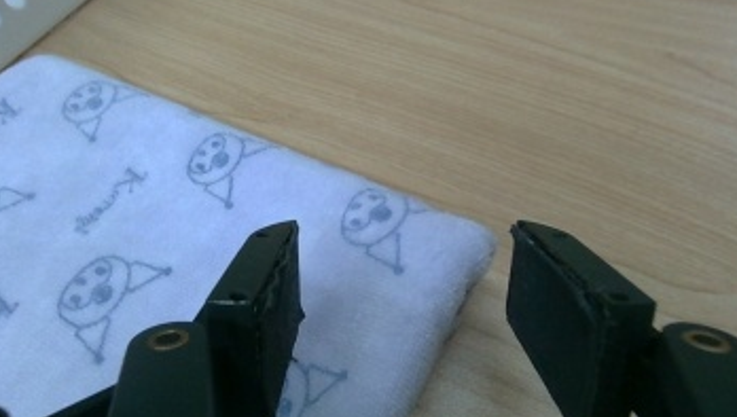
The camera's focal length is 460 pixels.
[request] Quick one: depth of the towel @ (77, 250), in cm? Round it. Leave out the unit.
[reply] 13
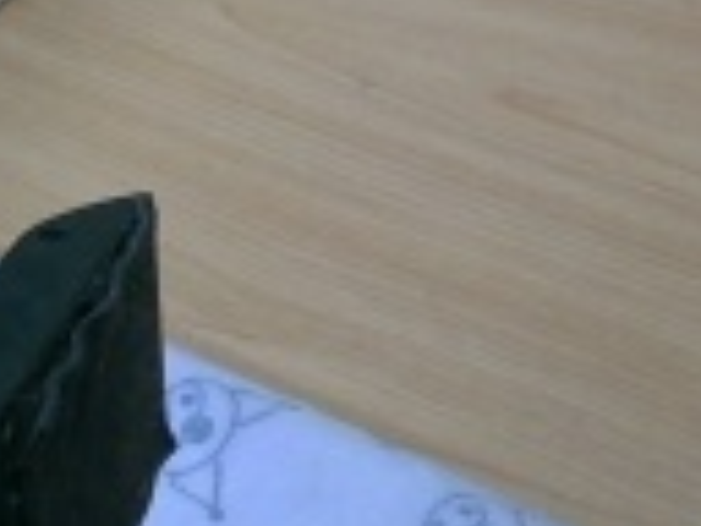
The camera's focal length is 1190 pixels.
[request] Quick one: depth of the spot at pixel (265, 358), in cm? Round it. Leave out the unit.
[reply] 26
